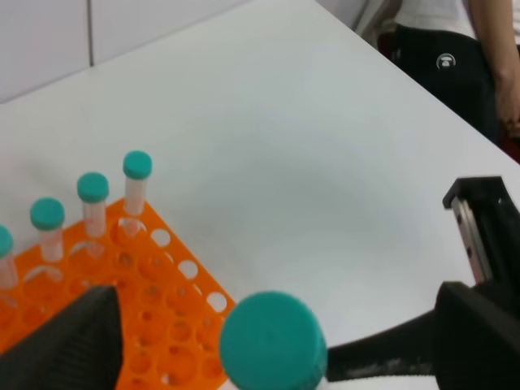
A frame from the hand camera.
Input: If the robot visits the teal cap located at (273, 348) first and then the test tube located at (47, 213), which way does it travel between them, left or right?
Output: left
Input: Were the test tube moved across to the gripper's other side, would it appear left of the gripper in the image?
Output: no
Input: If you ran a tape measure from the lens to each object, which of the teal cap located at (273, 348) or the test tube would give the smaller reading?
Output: the teal cap
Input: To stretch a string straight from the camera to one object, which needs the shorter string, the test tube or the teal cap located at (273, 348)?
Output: the teal cap
